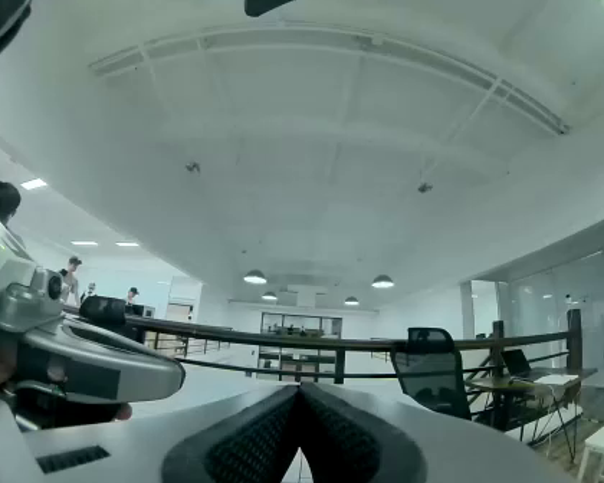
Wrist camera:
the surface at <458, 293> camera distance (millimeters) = 3860
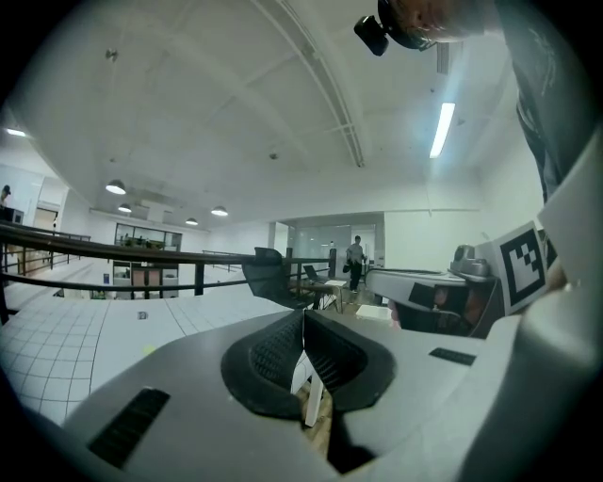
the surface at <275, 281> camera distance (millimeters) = 1293
